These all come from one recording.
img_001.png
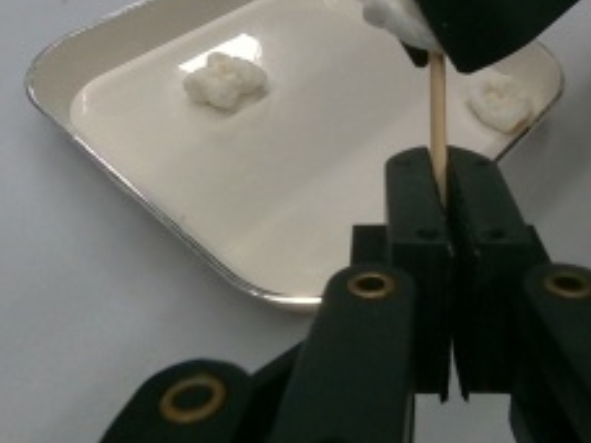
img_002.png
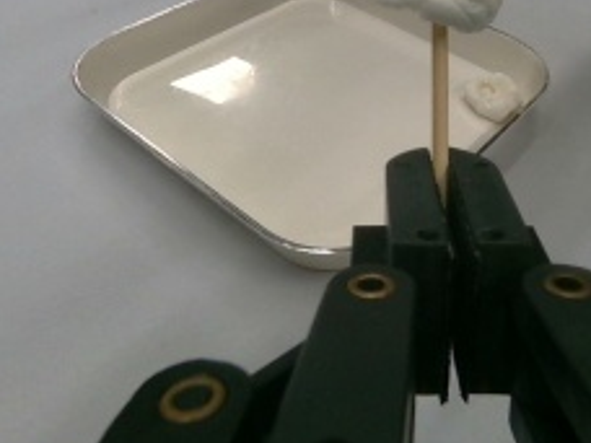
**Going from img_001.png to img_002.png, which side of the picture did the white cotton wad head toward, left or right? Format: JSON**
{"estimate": "right"}

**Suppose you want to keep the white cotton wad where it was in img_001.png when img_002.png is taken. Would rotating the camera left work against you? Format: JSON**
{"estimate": "yes"}

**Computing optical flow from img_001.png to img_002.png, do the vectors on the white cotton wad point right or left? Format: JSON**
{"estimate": "right"}

